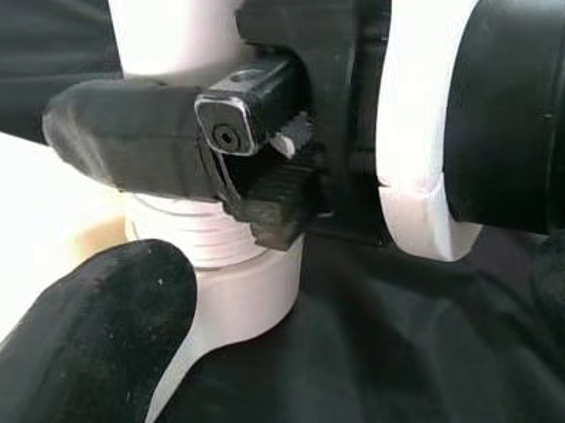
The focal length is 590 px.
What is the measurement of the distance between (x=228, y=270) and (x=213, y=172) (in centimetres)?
7.0

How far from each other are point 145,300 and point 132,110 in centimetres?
4.9

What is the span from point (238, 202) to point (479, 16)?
55mm

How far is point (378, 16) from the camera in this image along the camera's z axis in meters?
0.10

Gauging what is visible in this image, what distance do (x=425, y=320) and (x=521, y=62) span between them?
13.3 cm

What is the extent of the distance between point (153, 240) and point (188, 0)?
2.17 inches

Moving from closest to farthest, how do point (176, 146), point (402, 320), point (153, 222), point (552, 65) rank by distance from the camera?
point (552, 65), point (176, 146), point (153, 222), point (402, 320)

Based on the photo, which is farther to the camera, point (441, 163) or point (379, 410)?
point (379, 410)

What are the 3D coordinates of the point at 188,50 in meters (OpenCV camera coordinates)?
(-0.020, -0.035, 0.126)

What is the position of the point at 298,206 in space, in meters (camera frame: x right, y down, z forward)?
(0.003, -0.001, 0.111)

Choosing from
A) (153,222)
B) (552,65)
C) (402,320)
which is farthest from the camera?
(402,320)

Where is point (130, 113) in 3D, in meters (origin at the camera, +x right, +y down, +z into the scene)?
(-0.031, -0.020, 0.119)

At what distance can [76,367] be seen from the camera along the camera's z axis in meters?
0.07

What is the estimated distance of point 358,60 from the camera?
98 millimetres

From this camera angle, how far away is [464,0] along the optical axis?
9.0 cm

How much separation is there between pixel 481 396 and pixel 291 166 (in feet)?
0.38

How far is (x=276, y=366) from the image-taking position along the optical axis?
7.53 inches

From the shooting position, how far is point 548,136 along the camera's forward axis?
87 mm

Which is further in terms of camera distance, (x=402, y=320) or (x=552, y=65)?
(x=402, y=320)

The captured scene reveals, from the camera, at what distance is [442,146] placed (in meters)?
0.10

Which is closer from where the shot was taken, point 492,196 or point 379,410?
point 492,196

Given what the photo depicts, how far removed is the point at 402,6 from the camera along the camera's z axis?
0.299ft

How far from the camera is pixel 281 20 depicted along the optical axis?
107 millimetres
